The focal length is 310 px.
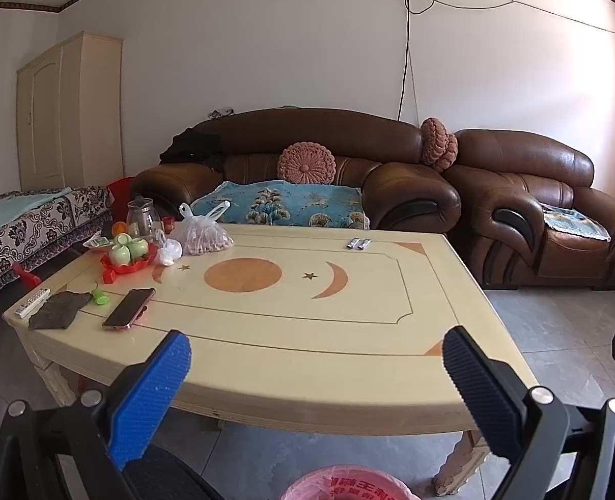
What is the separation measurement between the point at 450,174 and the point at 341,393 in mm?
1792

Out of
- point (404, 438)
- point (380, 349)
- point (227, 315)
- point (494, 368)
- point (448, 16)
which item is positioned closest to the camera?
point (494, 368)

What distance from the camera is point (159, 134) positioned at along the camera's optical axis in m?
2.45

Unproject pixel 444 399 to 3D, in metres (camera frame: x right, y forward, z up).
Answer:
(0.216, 0.423, -0.240)

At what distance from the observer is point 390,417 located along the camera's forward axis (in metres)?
0.43

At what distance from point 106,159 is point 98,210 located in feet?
2.87

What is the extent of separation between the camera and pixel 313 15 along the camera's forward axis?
1.89 m

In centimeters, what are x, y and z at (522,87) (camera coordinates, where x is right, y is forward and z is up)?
(167.9, 178.2, 127.8)

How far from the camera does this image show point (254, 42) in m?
2.04

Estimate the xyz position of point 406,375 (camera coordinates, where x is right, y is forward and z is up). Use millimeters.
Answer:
(166, 484, -214)

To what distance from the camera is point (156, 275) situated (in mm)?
803

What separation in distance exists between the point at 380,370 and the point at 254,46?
243.1cm

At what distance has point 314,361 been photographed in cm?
52.6

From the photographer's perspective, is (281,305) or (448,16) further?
(448,16)

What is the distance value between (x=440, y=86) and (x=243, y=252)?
1960 mm

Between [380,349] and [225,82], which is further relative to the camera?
[225,82]

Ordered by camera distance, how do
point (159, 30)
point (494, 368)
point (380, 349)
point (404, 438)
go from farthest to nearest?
point (159, 30) → point (404, 438) → point (380, 349) → point (494, 368)

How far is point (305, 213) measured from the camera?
5.042ft

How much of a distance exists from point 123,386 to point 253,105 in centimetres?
247.6

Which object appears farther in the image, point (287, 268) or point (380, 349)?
point (287, 268)

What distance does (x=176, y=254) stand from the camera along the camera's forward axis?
87.0 centimetres

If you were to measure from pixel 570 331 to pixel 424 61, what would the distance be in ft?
6.65

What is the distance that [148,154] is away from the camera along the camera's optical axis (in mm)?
2549
